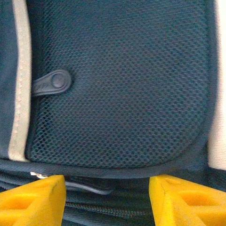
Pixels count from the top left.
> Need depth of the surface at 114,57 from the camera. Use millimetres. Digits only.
100
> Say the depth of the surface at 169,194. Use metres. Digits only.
0.070
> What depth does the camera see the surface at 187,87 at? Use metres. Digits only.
0.092
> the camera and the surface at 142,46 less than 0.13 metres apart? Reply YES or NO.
YES
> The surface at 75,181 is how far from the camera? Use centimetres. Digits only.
9.6
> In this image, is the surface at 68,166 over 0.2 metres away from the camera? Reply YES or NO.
NO
